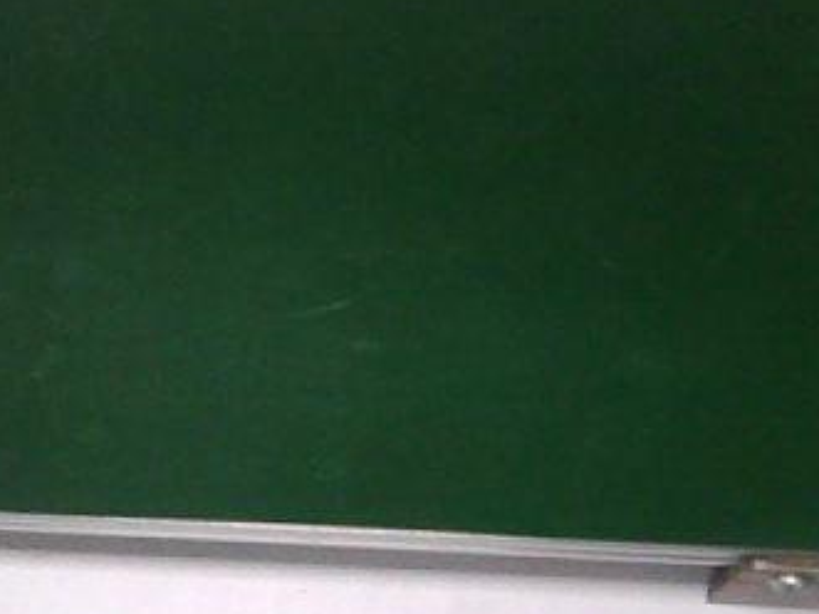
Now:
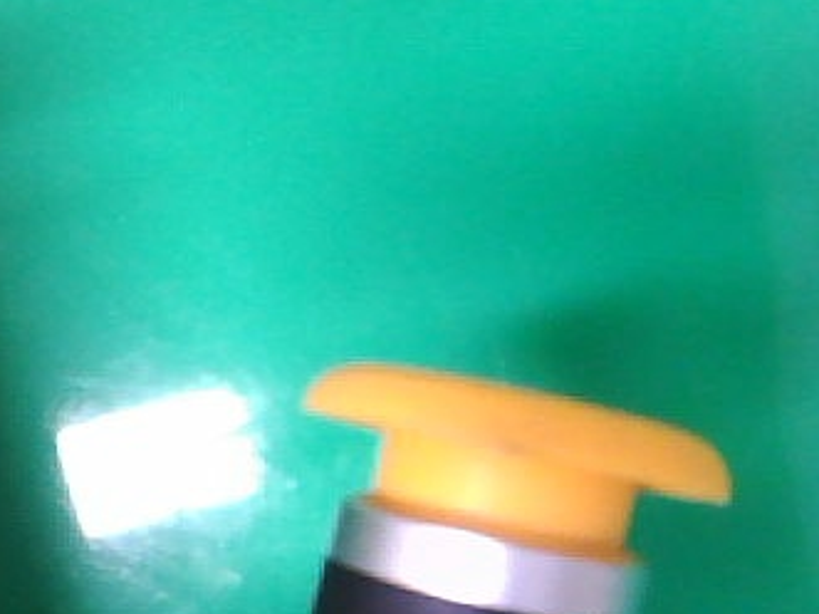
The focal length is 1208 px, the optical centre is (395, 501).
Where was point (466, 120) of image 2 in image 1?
out of view
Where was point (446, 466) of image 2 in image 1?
out of view
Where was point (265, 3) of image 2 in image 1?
out of view
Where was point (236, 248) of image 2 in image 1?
out of view
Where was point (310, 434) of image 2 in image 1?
out of view
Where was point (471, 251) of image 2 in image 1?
out of view
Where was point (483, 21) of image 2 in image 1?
out of view
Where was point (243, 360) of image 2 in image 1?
out of view
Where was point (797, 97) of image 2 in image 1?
out of view
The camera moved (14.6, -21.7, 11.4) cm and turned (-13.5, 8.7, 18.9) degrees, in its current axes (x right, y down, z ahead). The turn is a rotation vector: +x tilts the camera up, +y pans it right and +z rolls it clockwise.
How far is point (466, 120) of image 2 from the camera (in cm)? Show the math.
In image 1: out of view, so can't triangulate
Depth by eye ~ 16.3 cm
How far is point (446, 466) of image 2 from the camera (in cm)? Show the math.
In image 1: out of view, so can't triangulate
Depth by eye ~ 9.7 cm
